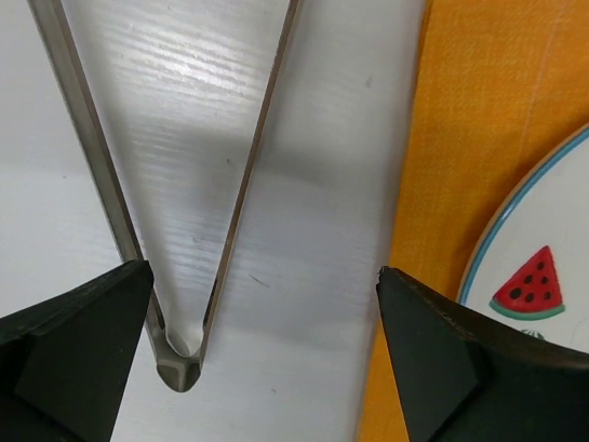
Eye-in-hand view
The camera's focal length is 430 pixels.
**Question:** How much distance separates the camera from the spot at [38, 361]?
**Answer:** 0.083 m.

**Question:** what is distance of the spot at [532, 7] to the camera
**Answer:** 0.153 m.

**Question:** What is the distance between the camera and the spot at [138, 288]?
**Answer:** 0.141 m.

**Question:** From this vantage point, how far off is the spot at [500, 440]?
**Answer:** 0.067 m.

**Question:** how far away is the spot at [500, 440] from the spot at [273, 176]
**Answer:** 0.133 m.

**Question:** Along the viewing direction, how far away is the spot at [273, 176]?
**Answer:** 0.181 m.

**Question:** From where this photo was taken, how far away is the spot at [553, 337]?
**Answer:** 0.199 m.

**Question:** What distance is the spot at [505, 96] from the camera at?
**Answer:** 0.164 m.

